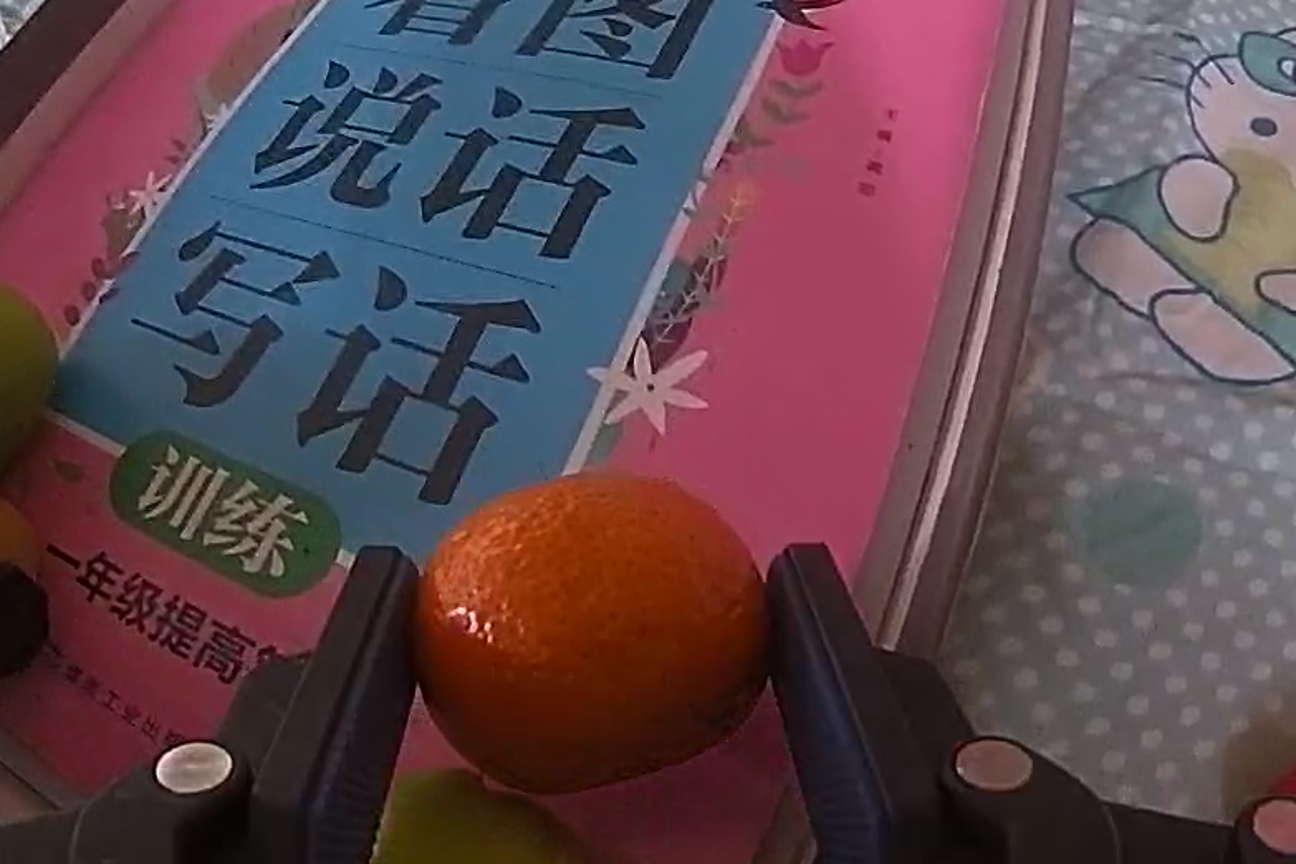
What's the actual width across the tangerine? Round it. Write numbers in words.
four centimetres

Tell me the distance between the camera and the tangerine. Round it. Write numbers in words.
ten centimetres

